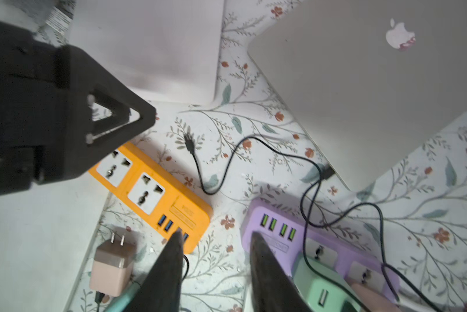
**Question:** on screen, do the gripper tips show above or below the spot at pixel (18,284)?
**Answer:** Above.

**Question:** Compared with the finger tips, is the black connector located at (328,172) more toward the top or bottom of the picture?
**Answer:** Top.

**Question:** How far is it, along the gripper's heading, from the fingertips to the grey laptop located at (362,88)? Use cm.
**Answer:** 17.3 cm.

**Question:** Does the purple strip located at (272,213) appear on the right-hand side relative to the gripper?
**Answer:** Yes.

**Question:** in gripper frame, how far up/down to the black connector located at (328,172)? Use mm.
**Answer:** Down: 57 mm.

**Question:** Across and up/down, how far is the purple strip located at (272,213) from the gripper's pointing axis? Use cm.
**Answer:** Right: 6.0 cm, down: 8.0 cm.

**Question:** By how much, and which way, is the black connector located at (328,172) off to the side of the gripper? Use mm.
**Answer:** Right: 133 mm.

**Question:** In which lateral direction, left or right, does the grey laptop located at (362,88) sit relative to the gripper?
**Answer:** Right.

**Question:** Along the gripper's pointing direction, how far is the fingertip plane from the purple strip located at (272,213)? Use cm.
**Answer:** 9.3 cm.

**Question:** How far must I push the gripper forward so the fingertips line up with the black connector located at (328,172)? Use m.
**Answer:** 0.129 m.

